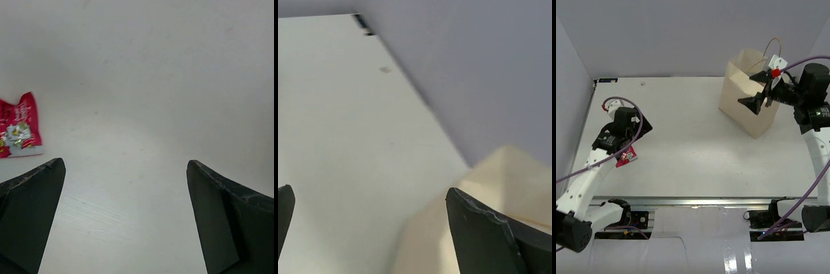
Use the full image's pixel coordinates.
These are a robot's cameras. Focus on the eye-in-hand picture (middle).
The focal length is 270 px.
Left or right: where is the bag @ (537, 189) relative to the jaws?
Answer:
right
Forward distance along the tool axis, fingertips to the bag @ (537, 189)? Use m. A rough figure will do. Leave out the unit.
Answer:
0.13
